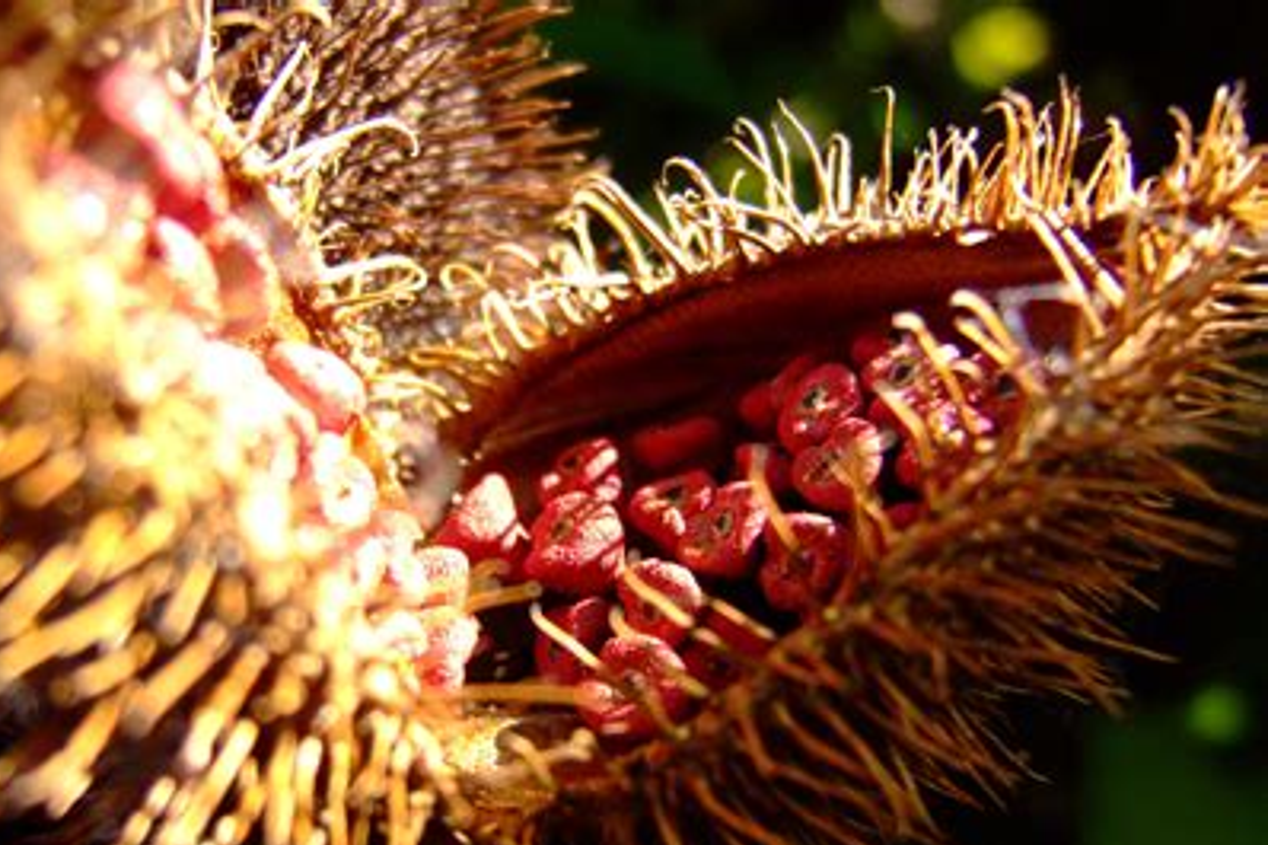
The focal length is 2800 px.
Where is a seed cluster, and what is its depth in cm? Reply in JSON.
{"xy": [721, 521], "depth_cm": 10.8}
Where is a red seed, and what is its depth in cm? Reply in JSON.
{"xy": [154, 145], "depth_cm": 9.3}
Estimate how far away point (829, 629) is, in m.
0.098
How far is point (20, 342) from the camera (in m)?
0.087
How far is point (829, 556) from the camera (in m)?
0.104
